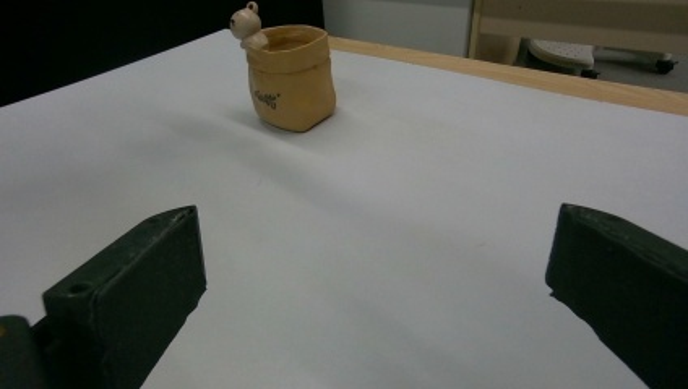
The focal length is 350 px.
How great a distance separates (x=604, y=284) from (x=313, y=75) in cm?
27.5

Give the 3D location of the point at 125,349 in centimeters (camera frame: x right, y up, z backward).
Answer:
(-3.8, -2.7, -6.1)

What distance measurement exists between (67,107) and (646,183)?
60.1 centimetres

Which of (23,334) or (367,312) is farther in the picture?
(367,312)

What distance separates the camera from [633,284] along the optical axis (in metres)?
0.07

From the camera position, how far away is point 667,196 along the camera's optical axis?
22.3 cm

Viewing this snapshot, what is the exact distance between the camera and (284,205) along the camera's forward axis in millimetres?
258

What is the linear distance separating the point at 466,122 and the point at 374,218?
146mm

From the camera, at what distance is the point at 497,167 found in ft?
0.87

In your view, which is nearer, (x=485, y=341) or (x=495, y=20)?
(x=485, y=341)

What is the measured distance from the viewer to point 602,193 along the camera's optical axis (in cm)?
23.2

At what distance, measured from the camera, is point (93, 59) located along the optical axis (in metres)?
0.92

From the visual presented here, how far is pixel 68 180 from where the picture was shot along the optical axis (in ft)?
1.02

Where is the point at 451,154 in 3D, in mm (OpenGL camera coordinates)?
(87, 31, -282)

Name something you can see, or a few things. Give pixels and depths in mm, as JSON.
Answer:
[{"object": "tan cup", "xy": [291, 76], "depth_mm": 300}]

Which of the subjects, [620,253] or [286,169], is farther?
[286,169]

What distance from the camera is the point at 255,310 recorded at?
19.2 cm

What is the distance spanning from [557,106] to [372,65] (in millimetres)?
217
